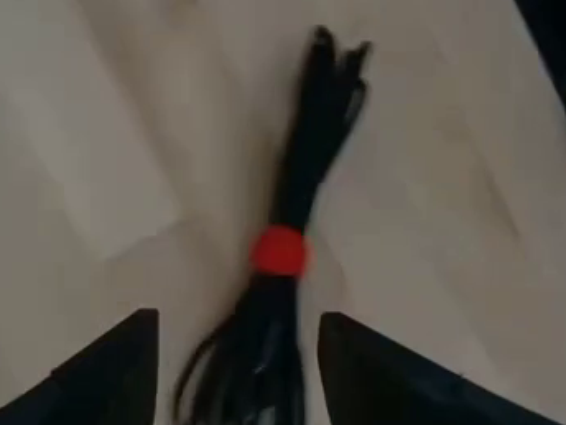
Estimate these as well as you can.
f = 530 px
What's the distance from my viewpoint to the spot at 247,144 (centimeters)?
23
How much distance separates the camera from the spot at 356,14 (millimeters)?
263
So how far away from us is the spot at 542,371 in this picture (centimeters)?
28
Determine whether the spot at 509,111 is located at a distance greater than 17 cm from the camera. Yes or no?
Yes.
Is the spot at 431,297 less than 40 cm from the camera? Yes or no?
Yes.
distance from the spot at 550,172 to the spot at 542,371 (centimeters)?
10
